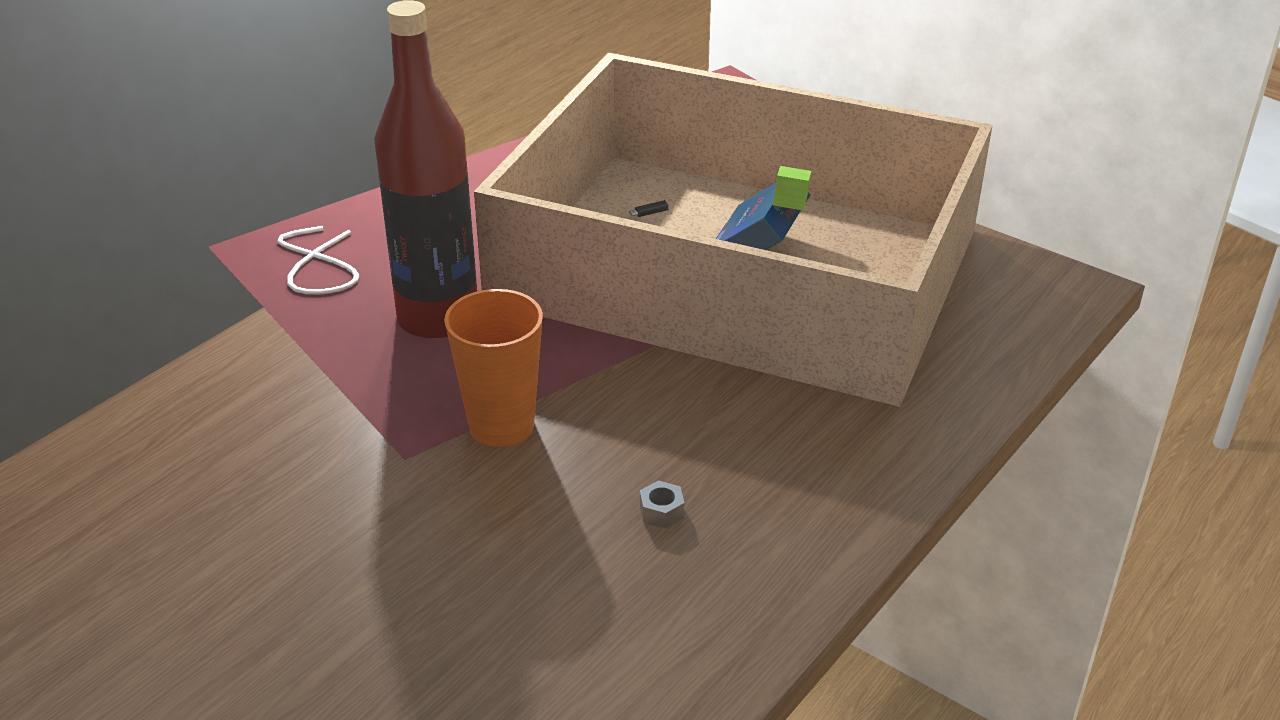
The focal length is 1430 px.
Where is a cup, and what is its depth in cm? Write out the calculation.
Position in the image: (496, 367)
Edges: (494, 289), (494, 446)
Size in pixels = 446 - 289 = 157 px
Physical size: about 12.8 cm
Depth = focal length * physical size / size in pixels = 1430 * 12.8 / 157 = 116.6 cm
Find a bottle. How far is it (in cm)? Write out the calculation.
Position in the image: (423, 184)
Edges: (379, 174), (466, 163)
Size in pixels = sqrt((466 - 379)^2 + (174 - 163)^2) = 88 px
Physical size: about 7.4 cm
Depth = focal length * physical size / size in pixels = 1430 * 7.4 / 88 = 120.2 cm
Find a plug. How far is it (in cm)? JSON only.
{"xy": [650, 208], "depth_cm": 145.0}
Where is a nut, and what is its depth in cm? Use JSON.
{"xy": [665, 497], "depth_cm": 112.0}
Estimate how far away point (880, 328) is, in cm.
118.0
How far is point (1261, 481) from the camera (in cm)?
250.8
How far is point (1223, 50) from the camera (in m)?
1.40
